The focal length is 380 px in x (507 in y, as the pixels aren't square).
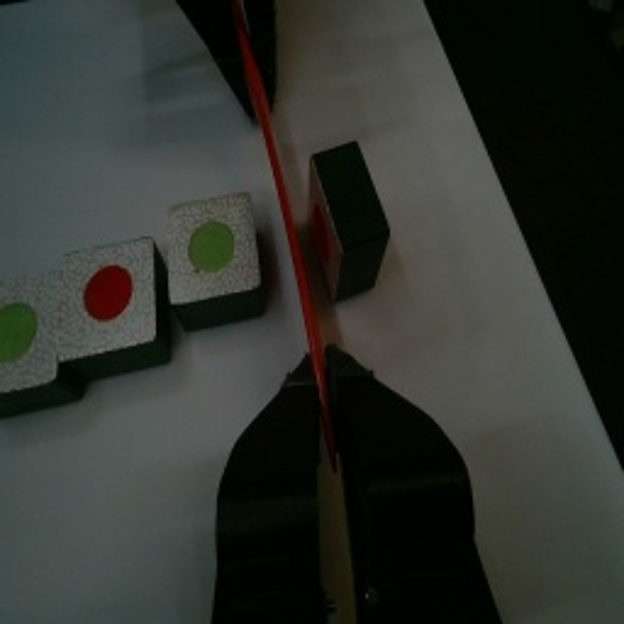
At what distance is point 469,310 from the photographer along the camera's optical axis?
156mm

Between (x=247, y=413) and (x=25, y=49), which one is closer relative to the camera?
(x=247, y=413)

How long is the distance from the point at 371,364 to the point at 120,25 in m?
0.188

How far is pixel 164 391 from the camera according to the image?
0.142 metres

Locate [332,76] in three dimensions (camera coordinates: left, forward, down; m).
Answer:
(-0.010, 0.192, -0.091)

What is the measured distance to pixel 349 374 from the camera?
0.115m

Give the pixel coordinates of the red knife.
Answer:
(286,208)

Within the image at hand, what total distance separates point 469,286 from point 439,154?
0.052 meters

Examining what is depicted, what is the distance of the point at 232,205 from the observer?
144mm

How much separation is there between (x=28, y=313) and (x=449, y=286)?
0.162 meters

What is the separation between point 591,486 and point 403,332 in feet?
0.257

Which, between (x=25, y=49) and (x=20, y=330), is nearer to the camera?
(x=20, y=330)

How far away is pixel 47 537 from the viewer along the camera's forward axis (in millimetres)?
129

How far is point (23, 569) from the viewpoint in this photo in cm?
12.7

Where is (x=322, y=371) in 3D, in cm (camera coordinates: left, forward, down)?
(-0.3, 12.0, 1.4)

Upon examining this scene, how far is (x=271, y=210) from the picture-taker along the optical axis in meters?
0.167

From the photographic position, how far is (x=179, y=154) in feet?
0.573
